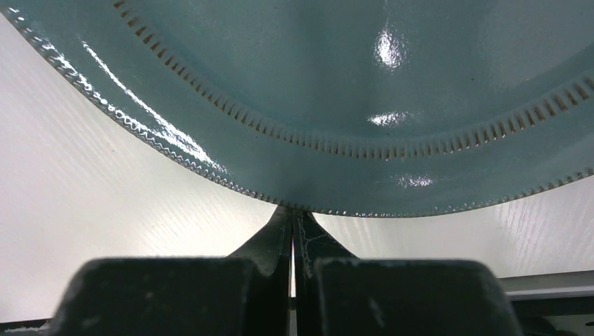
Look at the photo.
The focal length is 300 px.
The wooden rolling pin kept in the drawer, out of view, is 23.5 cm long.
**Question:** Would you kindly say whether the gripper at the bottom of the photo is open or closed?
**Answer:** The gripper looks closed or nearly closed, with only a thin gap between its fingers.

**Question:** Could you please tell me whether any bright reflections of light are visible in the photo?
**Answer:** Yes, there are several bright white highlights on the plate.

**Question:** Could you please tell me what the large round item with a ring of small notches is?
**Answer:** A blue-grey plate

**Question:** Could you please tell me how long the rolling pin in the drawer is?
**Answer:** 23.5 cm

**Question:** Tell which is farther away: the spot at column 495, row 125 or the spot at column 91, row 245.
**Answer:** the spot at column 91, row 245

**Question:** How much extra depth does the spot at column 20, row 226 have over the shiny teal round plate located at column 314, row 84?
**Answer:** 0.076 m

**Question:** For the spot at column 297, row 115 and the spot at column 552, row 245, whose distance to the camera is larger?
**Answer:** the spot at column 552, row 245

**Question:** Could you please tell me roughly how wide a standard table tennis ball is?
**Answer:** A standard table tennis ball is 40 mm in diameter.

